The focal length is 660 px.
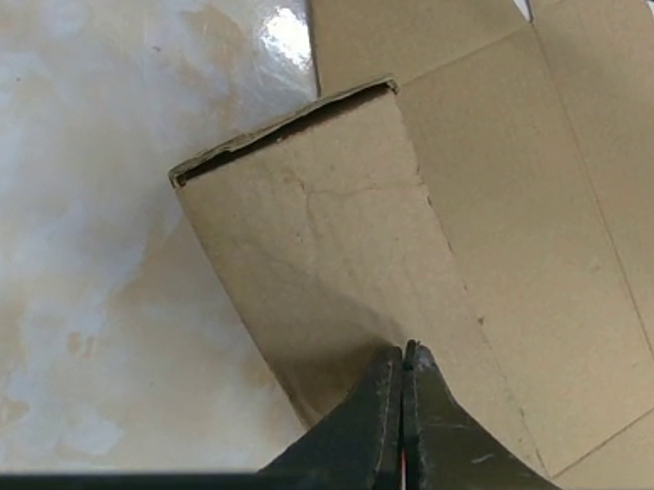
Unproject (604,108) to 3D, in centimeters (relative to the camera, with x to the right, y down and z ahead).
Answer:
(11.0, -5.4, 25.5)

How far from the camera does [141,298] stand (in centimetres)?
22.0

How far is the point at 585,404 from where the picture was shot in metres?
0.265

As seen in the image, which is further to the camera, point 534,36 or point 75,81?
point 534,36

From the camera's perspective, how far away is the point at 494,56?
0.242 m

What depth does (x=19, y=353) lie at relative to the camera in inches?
8.37

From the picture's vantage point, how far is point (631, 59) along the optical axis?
25.6 centimetres

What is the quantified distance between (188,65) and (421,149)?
0.083 meters

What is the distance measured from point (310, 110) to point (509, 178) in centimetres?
13.3

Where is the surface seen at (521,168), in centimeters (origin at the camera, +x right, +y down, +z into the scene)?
(7.5, -2.9, 24.8)

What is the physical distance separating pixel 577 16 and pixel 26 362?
0.229 metres

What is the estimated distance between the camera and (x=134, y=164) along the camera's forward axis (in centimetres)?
21.6

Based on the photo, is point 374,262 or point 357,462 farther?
point 374,262

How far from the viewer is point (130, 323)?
0.721ft

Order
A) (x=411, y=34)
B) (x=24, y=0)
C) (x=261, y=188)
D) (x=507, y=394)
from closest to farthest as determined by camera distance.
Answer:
(x=261, y=188), (x=507, y=394), (x=24, y=0), (x=411, y=34)

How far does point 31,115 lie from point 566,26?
18.9 cm

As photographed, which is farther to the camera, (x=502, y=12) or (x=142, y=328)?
(x=502, y=12)

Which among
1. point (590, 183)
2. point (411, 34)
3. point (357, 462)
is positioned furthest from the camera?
point (590, 183)

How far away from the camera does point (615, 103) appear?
10.08 inches

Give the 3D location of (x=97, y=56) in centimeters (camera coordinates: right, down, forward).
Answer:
(-6.9, -5.7, 21.1)

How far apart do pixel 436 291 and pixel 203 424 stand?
11.5 centimetres

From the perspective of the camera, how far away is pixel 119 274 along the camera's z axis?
218mm

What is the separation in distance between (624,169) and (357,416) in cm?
20.6
